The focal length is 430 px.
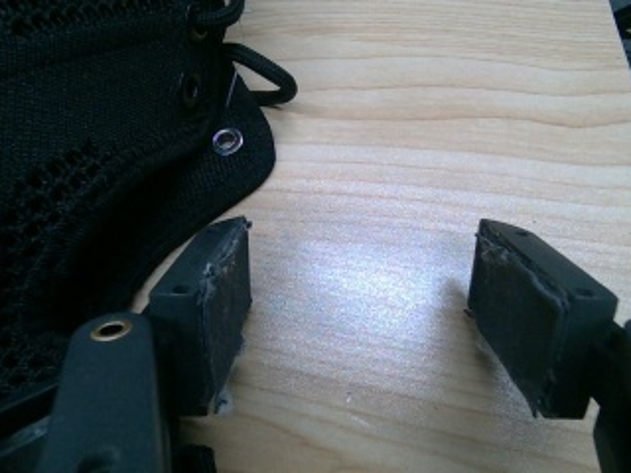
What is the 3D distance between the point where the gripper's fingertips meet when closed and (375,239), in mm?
11

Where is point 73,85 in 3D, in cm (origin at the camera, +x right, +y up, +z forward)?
(-4.8, 3.0, 8.5)

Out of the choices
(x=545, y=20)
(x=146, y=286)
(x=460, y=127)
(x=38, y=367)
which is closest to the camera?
(x=38, y=367)

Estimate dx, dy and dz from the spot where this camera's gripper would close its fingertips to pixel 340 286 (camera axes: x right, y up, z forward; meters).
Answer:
(-0.005, -0.007, 0.002)

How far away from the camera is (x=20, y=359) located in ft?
0.28

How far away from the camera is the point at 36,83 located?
0.08 m

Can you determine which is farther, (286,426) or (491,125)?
(491,125)

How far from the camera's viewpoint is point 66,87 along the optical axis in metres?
0.08

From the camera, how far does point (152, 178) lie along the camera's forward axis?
0.393 ft

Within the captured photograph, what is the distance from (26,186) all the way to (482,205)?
4.37 inches

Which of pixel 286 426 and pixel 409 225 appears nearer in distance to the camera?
pixel 286 426

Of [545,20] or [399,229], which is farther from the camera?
[545,20]

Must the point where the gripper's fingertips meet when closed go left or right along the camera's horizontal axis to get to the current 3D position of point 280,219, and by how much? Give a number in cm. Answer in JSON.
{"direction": "left", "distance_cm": 2.2}

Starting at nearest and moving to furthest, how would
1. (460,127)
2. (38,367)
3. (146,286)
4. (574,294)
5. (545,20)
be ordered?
(574,294) → (38,367) → (146,286) → (460,127) → (545,20)

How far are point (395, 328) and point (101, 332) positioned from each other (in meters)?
0.07

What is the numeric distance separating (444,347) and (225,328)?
0.188 ft

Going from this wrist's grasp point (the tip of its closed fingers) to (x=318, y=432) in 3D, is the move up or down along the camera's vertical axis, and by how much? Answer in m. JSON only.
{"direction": "down", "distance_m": 0.038}

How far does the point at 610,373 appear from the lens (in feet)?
0.21

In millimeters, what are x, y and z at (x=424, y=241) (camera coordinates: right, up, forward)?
(31, -1, 119)

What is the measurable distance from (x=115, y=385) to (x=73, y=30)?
0.07m

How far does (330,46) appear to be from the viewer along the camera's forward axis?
15.8cm

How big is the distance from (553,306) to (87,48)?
99 mm

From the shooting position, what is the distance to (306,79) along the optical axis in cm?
15.0

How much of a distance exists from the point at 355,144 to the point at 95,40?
0.08 metres

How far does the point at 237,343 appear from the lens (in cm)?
8.5

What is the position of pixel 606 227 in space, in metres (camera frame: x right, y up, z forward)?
(0.083, 0.003, 0.119)

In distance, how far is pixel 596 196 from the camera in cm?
12.4
